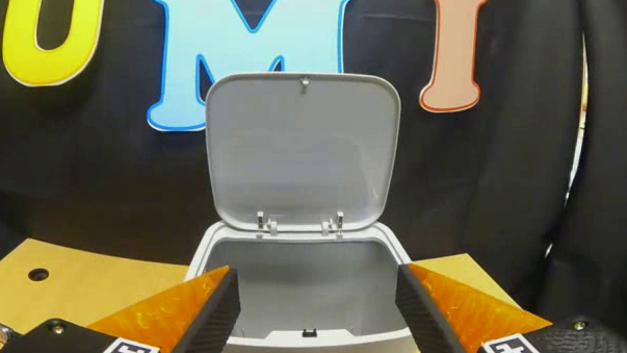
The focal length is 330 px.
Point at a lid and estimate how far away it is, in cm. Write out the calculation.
Position in the image: (299, 126)
Endpoints: (208, 153), (394, 153)
Apparent size = 394 − 208 = 186 px
True size ≈ 18.3 cm
Distance from the camera = focal length × true size / apparent size = 330 × 18.3 / 186 = 32.5 cm
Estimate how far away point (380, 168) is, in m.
0.332
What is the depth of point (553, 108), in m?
0.601
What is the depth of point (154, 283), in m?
0.540
